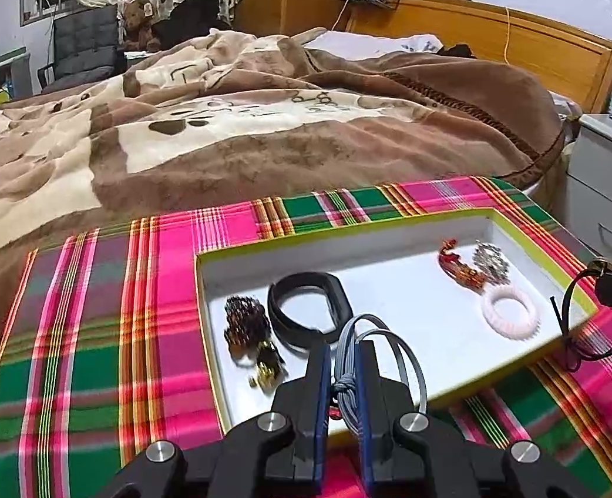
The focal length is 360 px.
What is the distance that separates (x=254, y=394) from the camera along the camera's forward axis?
0.666 feet

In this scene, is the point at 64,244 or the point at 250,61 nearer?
the point at 64,244

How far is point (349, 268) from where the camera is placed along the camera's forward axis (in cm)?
29.4

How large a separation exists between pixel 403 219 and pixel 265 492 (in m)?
0.27

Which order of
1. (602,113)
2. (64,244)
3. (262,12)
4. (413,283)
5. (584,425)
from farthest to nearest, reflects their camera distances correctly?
(262,12) → (602,113) → (64,244) → (413,283) → (584,425)

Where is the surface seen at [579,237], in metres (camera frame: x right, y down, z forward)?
(0.714, -0.034, 0.752)

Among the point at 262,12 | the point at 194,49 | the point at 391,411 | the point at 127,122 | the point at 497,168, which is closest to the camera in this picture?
the point at 391,411

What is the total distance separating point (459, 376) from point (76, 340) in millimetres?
274

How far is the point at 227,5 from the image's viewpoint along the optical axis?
2.04 metres

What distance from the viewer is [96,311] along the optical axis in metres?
0.25

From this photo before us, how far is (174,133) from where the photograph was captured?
656 mm

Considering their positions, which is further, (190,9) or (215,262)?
(190,9)

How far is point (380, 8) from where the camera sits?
62.55 inches

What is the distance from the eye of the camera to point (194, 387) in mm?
205

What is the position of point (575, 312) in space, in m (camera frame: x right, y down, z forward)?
(0.220, 0.052, 0.233)

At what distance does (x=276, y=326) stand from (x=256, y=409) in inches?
2.28

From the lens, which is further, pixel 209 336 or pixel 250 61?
pixel 250 61

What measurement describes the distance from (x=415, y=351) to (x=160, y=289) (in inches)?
7.79

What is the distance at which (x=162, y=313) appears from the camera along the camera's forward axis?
0.823 ft

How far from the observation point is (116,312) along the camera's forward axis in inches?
9.81

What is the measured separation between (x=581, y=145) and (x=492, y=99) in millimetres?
263

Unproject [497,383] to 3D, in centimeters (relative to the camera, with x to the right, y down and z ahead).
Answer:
(12.7, 9.1, 20.6)

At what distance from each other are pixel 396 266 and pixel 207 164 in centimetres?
39.5
